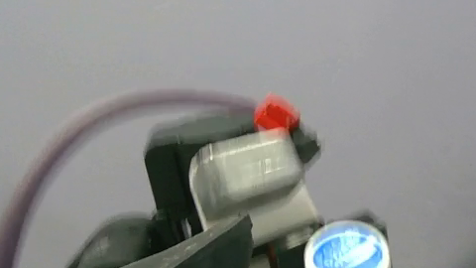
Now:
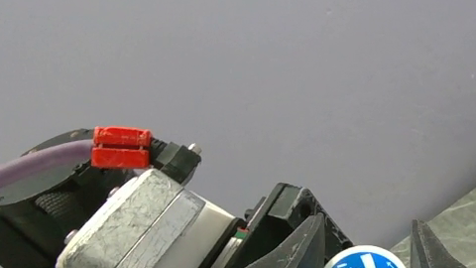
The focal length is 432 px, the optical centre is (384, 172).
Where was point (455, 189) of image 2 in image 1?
[466, 263]
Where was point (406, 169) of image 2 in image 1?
[421, 239]
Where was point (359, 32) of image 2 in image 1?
[388, 111]
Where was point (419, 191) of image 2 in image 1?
[433, 262]
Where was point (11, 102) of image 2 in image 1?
[94, 144]
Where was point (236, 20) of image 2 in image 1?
[289, 92]
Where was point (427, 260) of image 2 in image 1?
on the gripper
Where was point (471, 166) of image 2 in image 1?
out of view
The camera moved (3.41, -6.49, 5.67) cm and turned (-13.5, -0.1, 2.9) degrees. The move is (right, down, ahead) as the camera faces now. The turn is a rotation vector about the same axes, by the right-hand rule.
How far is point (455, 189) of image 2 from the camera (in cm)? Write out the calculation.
Same point in image 1: (466, 263)
Lens distortion: small
Corrected for the turn = (466, 263) rotated by (13.5, 0.1, -2.9) degrees = (467, 156)
Disparity in y = 156 − 189 = -33 px
Pixels from centre = 156 − 172 = -16 px
Depth = (focal length × move down − pixels from centre × move ahead) / disparity = (432 × (-6.49) − (-16) × 5.67) / (-33) = (-2803.68 − (-90.72)) / (-33) = -2712.96 / (-33) = 82.2 cm
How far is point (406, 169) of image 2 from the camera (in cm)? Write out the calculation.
Same point in image 1: (421, 239)
Lens distortion: small
Corrected for the turn = (421, 239) rotated by (13.5, 0.1, -2.9) degrees = (422, 135)
Disparity in y = 135 − 169 = -34 px
Pixels from centre = 135 − 172 = -37 px
Depth = (focal length × move down − pixels from centre × move ahead) / disparity = (432 × (-6.49) − (-37) × 5.67) / (-34) = (-2803.68 − (-209.79)) / (-34) = -2593.89 / (-34) = 76.3 cm
